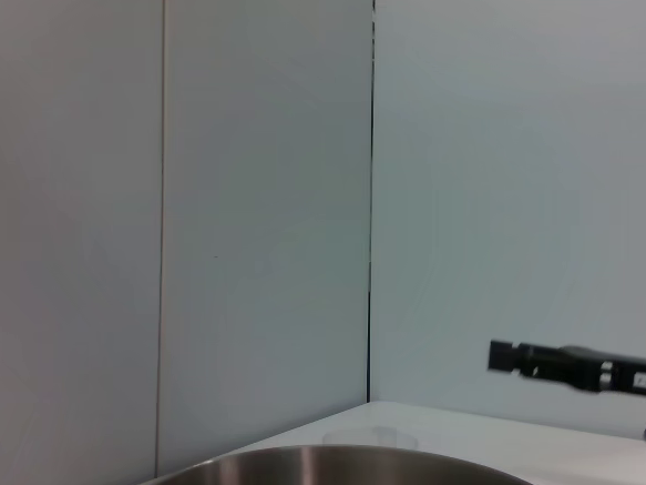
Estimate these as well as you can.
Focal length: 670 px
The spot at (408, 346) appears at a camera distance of 942mm.
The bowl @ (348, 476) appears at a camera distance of 410mm.
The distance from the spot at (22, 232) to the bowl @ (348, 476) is 309mm.
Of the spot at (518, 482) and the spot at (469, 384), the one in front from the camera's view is the spot at (518, 482).
